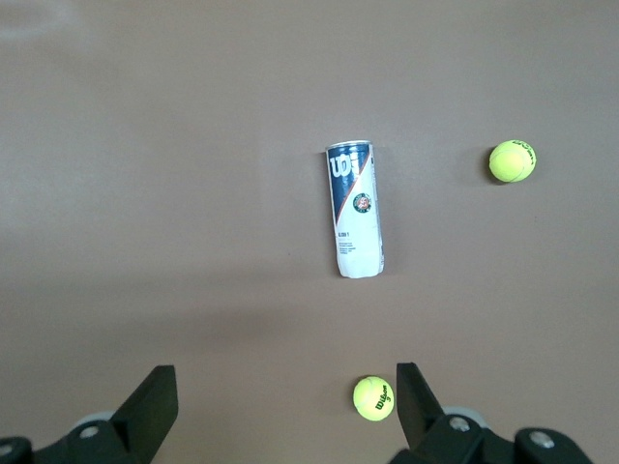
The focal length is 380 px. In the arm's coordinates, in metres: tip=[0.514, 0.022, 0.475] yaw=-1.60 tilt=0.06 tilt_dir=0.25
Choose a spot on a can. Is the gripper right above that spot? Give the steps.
Can: pixel (349, 159)
Spot straight below the gripper: (307, 251)
Error right in the picture ≈ 0.067 m
Error up in the picture ≈ 0.147 m
Picture right, in the arm's axes = (cos(yaw), sin(yaw)) = (cos(-1.60), sin(-1.60)) = (-0.029, -1.000)
Picture up, in the arm's axes = (-sin(yaw), cos(yaw)) = (1.000, -0.029)
Move = error right × picture right + error up × picture up = 0.067 × (-0.029, -1.000) + 0.147 × (1.000, -0.029) = (0.145, -0.071) m
Goal = tip + move = (0.514, 0.022) + (0.145, -0.071) = (0.659, -0.049) m
Length of the move = √(0.145² + (-0.071)²) = 0.161 m
Lined up (within 0.02 m)? 0.161 ≥ 0.02, so no
